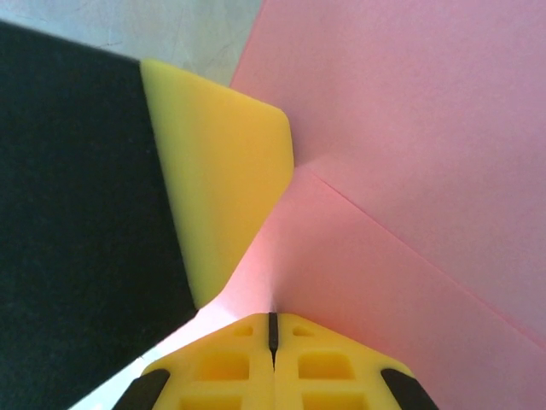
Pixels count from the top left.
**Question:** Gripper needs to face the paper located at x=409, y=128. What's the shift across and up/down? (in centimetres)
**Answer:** Right: 2.6 centimetres, up: 5.8 centimetres

